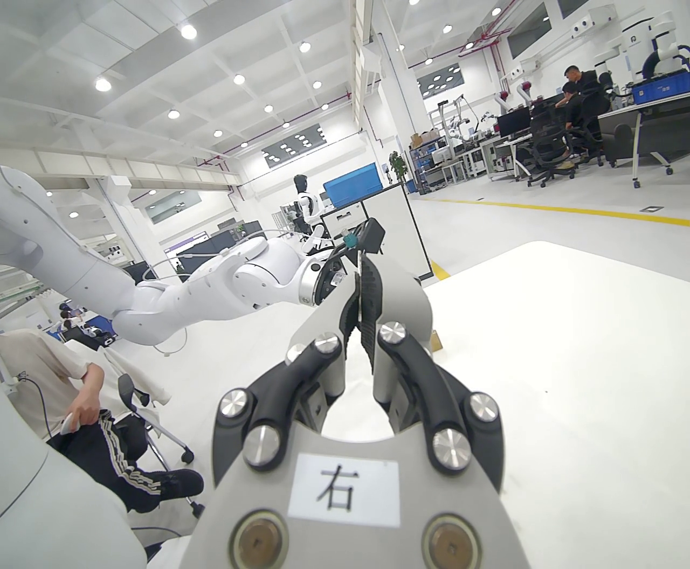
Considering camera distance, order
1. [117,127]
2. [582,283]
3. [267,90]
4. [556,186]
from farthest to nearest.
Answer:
[267,90], [117,127], [556,186], [582,283]

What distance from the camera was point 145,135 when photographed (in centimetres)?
450.1

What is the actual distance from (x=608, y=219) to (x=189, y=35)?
16.371 feet

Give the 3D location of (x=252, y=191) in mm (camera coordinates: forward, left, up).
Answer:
(6163, 2318, 1871)

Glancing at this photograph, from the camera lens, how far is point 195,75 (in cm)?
383.5

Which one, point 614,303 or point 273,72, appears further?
point 273,72

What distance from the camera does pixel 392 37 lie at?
170.60 inches

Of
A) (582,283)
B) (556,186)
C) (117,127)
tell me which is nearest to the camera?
(582,283)

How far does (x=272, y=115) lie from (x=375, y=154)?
260.6cm

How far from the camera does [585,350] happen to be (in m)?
0.276

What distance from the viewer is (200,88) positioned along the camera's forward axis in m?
4.127

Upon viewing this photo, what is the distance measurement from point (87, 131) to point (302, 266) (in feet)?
18.720

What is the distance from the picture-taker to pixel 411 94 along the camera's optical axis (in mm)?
4789

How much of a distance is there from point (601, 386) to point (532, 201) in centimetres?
359.6

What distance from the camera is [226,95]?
15.152 feet

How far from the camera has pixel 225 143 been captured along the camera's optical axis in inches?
241.72

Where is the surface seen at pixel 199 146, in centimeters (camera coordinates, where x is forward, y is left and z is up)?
(578.8, 346.6, 284.3)

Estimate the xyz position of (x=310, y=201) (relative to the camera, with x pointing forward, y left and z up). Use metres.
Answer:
(2.730, 0.390, 0.719)

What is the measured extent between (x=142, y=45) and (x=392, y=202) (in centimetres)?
387.4

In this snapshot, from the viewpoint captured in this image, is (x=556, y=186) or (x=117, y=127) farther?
(x=117, y=127)

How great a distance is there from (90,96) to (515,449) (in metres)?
5.389

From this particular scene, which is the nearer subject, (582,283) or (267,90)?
(582,283)

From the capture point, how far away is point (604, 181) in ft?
8.748
